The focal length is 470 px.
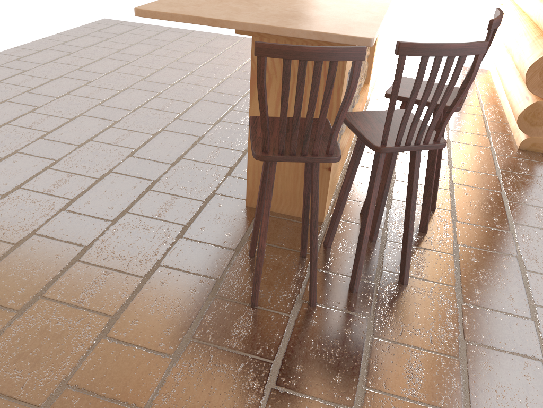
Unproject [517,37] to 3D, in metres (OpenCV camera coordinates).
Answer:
(2.42, -1.63, 4.63)

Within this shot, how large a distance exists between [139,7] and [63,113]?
7.56ft

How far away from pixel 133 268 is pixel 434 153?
1864 millimetres

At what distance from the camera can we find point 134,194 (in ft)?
10.6

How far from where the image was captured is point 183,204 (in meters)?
3.15

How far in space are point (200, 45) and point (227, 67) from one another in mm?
1007

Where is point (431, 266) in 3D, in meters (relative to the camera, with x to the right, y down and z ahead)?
(0.94, 0.37, 2.76)

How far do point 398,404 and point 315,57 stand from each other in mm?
1443

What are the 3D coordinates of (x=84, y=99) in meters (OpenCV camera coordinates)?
(-1.84, -1.02, 4.62)

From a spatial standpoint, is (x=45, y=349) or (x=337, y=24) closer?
(x=45, y=349)

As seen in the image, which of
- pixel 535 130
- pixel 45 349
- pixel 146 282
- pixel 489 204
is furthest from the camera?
pixel 535 130

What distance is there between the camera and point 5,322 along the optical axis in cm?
222

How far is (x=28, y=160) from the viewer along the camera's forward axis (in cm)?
354

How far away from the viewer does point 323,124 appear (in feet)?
6.18

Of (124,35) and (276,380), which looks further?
(124,35)

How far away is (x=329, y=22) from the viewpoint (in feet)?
7.60

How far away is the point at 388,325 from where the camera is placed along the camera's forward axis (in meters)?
2.35

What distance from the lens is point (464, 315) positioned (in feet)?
8.00

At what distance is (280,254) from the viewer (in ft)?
9.10

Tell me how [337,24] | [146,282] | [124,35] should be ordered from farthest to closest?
[124,35], [146,282], [337,24]

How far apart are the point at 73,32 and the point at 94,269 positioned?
5.38m

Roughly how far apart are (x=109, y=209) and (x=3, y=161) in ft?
3.58

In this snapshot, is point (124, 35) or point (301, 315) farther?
point (124, 35)
